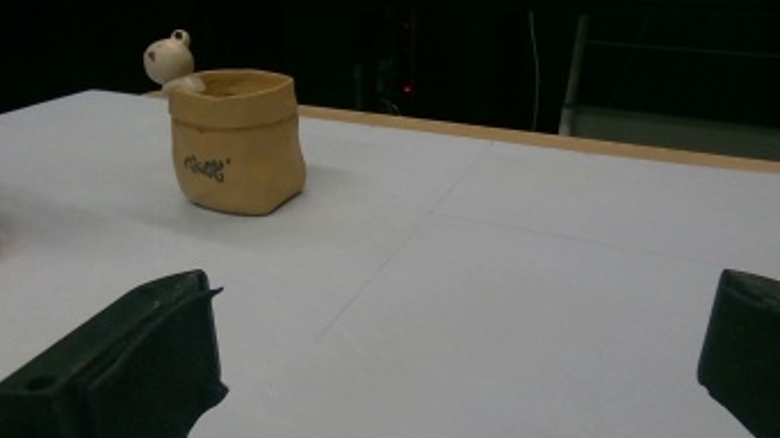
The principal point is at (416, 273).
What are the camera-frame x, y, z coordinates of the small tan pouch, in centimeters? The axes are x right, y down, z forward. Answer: (-10.8, -7.1, 29.9)
